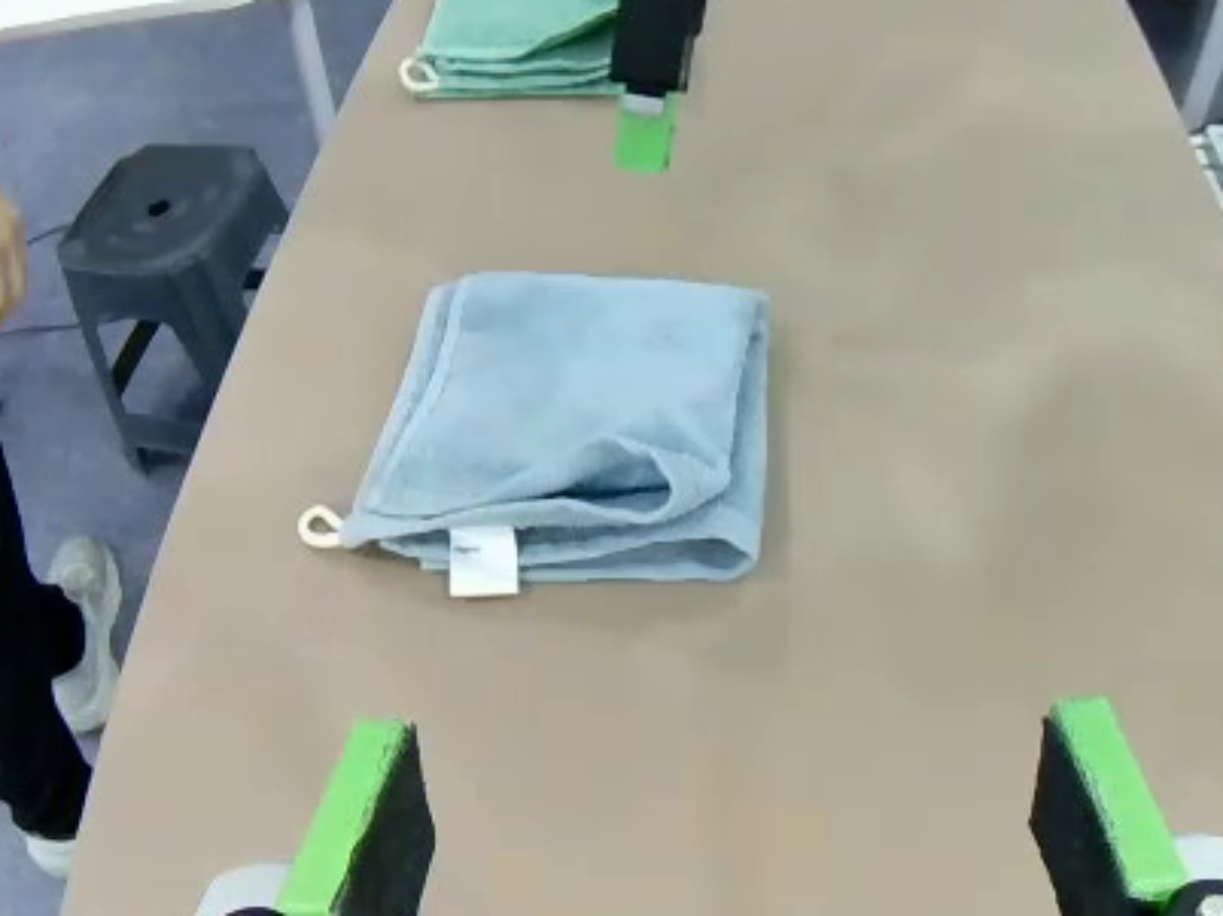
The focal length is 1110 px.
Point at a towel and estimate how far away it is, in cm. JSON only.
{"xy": [582, 415], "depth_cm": 55.0}
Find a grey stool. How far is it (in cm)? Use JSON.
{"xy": [162, 248], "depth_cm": 128.5}
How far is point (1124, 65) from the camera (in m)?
0.78
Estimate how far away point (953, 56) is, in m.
0.77
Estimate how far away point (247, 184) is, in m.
1.37
